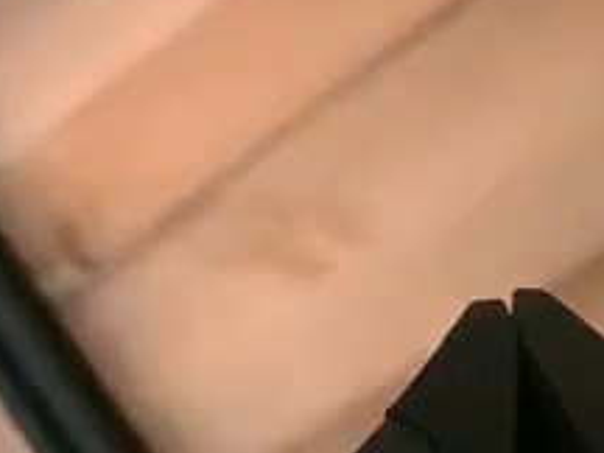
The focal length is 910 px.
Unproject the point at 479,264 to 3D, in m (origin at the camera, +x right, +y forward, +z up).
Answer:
(0.053, 0.265, -0.011)

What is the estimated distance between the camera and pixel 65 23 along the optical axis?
0.961 feet

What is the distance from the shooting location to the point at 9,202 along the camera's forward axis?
29.9 cm

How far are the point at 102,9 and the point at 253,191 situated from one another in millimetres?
74

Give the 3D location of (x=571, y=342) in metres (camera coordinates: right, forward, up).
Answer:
(0.027, 0.087, -0.011)

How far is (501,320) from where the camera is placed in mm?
95

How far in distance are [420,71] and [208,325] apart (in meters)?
0.101

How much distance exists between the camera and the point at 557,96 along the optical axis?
0.257 meters

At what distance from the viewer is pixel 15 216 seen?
299mm

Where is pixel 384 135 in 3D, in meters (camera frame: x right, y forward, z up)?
(0.025, 0.270, 0.027)

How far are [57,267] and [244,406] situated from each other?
0.073 meters

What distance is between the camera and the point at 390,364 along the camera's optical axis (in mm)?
272

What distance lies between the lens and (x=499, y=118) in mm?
262

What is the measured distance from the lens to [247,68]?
0.280 m

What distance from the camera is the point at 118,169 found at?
290 millimetres

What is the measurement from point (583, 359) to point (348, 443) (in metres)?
0.201

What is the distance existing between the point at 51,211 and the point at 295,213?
0.077 m

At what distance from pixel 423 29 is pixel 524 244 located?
7.1 centimetres
